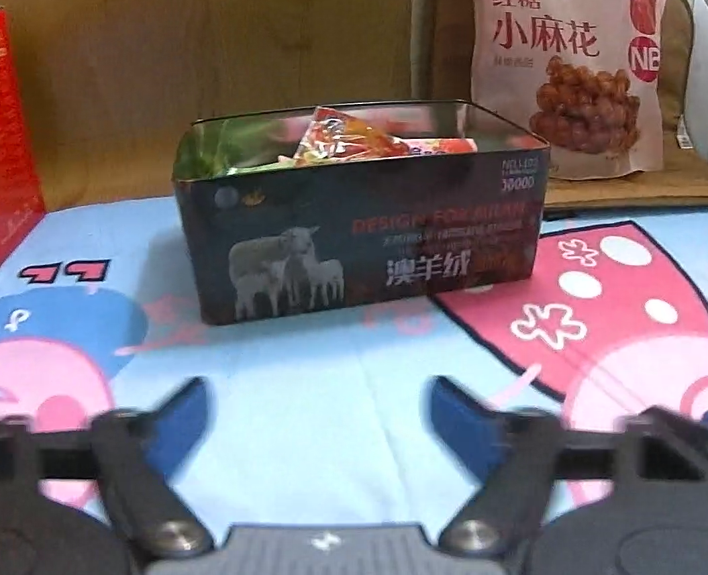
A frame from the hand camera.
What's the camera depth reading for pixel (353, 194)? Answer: It's about 24.1 centimeters away.
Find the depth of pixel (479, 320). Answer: Its depth is about 26.7 centimeters.
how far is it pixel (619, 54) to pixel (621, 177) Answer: Looks like 11.9 centimeters.
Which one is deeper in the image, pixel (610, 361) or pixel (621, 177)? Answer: Looks like pixel (621, 177).
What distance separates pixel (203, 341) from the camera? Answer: Estimated at 25.4 centimeters.
